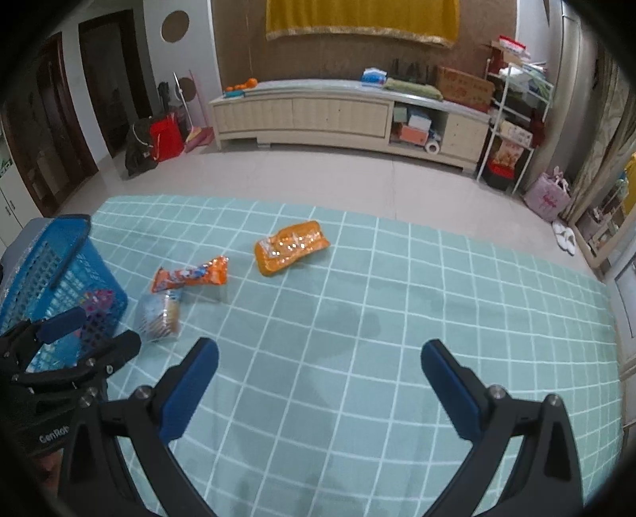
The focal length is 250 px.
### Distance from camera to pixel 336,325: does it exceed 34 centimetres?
No.

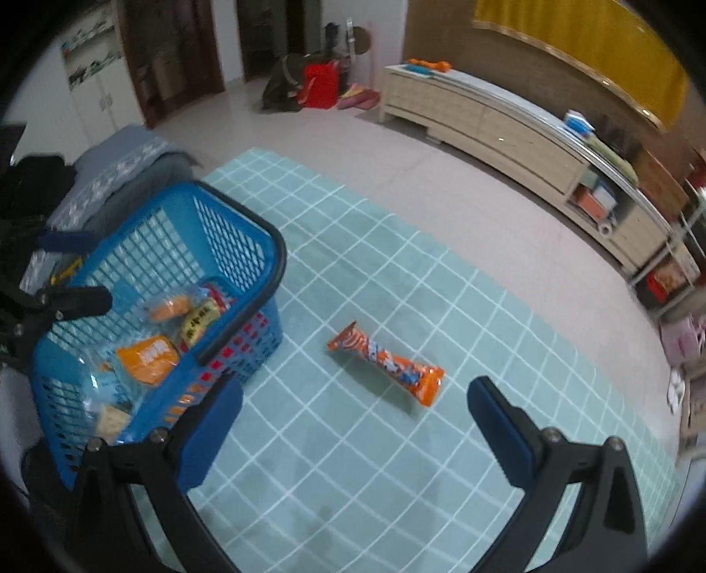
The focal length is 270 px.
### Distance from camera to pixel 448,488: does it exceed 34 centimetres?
No.

